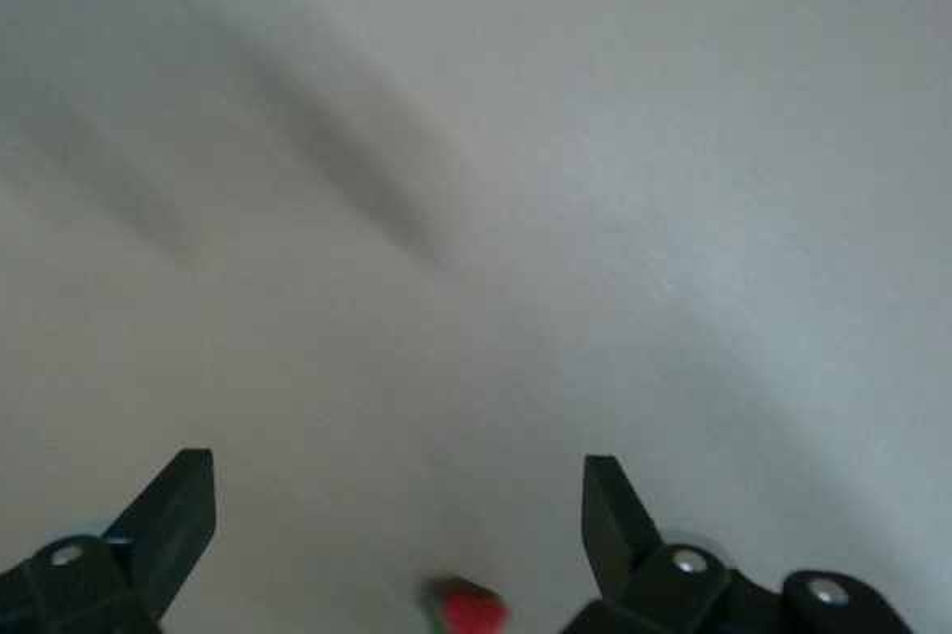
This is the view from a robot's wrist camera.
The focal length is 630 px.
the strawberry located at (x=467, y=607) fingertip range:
16.2 centimeters.
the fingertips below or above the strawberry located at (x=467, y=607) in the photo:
Above.
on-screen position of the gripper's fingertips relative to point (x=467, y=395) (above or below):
Below.
